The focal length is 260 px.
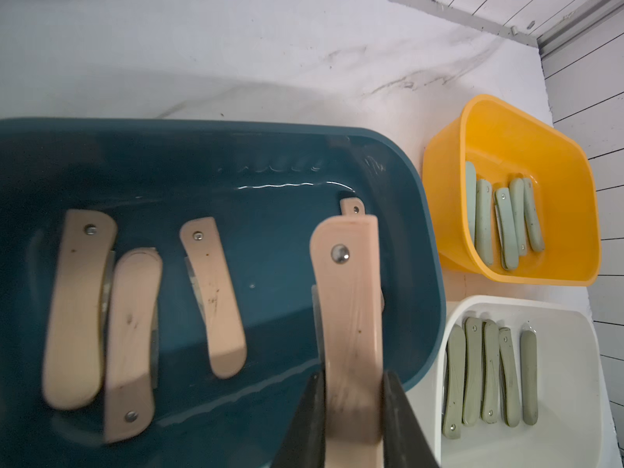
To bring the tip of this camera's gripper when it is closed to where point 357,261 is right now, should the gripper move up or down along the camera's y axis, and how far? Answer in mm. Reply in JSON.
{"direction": "up", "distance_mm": 43}

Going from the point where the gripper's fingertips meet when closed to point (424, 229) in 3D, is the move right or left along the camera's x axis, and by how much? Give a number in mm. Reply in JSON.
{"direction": "right", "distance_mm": 70}

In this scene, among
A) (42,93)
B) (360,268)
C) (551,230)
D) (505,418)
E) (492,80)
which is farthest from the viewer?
(492,80)

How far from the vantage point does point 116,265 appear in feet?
0.572

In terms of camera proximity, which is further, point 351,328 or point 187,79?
point 187,79

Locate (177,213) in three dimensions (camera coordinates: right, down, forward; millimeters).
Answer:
(-87, -12, 190)

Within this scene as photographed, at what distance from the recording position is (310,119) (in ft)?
0.771

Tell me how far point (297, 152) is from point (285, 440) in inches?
5.87

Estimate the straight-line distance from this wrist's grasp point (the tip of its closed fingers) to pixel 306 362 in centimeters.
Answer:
12.1

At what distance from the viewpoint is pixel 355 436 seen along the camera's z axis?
0.086 m

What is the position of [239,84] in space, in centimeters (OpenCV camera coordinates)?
(-5.5, -11.1, 21.8)

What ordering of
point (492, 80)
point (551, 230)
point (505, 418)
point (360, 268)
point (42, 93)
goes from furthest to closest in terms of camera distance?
point (492, 80)
point (551, 230)
point (505, 418)
point (42, 93)
point (360, 268)

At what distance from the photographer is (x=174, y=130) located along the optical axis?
0.137 meters

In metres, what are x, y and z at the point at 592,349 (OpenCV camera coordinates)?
(0.312, 0.120, 0.249)

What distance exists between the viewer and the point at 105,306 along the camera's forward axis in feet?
0.548

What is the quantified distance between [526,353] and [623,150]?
366mm

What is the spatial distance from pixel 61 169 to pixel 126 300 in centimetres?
7.0

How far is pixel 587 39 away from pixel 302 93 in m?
0.525

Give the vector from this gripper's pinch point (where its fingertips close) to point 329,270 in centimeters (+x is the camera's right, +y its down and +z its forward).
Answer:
(-0.8, -4.0, -1.1)

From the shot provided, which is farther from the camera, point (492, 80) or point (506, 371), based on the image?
point (492, 80)

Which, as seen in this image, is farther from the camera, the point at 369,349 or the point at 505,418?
the point at 505,418

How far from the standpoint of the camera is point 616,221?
37.1 centimetres

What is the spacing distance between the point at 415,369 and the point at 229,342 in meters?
0.127

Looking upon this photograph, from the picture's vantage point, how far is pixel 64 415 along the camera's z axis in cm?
16.0

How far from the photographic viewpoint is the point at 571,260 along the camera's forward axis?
0.285m

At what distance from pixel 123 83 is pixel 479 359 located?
0.375 meters

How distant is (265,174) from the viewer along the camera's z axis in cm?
19.8
